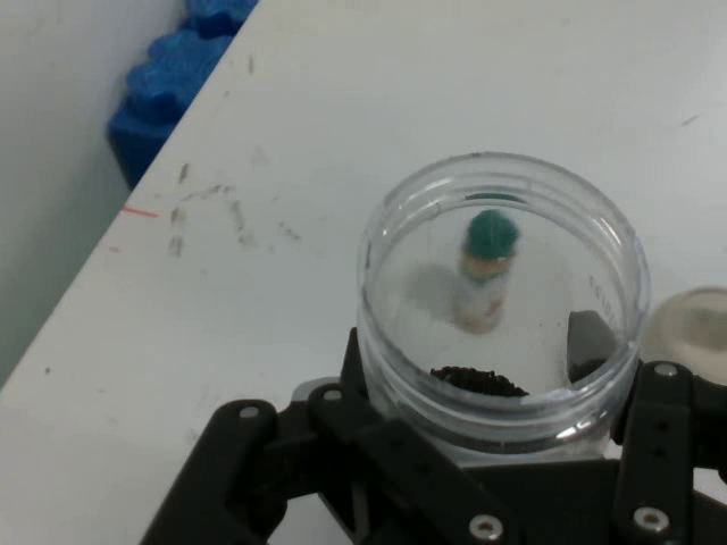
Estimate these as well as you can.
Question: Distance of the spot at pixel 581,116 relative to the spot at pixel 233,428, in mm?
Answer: Roughly 563 millimetres.

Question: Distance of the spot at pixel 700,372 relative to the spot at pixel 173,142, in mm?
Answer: Roughly 454 millimetres.

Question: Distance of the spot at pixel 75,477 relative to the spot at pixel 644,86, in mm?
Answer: Roughly 572 millimetres.

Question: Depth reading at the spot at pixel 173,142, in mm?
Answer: The spot at pixel 173,142 sits about 611 millimetres away.

